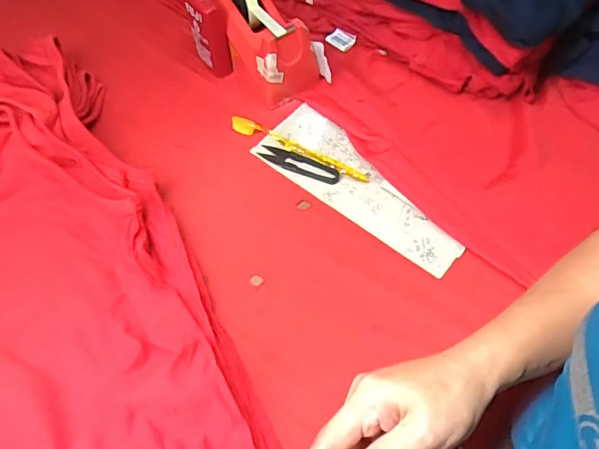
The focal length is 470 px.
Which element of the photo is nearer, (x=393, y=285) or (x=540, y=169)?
(x=393, y=285)

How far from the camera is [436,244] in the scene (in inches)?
19.02

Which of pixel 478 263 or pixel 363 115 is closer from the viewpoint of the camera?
pixel 478 263

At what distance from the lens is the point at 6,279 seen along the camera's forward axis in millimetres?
474

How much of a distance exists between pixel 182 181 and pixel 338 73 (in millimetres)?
231

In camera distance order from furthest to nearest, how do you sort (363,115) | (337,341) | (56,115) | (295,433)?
(363,115), (56,115), (337,341), (295,433)

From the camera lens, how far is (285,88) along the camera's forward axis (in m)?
0.58

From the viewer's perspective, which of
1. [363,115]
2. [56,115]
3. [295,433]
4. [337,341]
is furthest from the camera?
[363,115]

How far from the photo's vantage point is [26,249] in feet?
1.59

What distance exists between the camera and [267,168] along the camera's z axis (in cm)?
54.4

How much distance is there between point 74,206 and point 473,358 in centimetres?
40.3

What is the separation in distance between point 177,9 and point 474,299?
1.794ft

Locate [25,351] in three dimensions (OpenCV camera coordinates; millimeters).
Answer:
(-246, 114, 427)

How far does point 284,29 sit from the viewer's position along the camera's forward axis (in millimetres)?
519

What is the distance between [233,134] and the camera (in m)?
0.57

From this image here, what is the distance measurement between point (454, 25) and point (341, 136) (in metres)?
0.17

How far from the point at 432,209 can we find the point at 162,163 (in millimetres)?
311

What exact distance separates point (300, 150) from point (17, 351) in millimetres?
343

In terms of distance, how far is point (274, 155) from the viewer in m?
0.55

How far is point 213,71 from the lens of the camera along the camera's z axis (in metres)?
0.61

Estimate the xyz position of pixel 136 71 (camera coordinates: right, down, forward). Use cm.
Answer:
(-21.6, -20.2, 62.8)

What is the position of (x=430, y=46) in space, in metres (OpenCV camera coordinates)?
(0.158, -0.214, 0.570)

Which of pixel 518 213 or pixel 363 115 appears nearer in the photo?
pixel 518 213
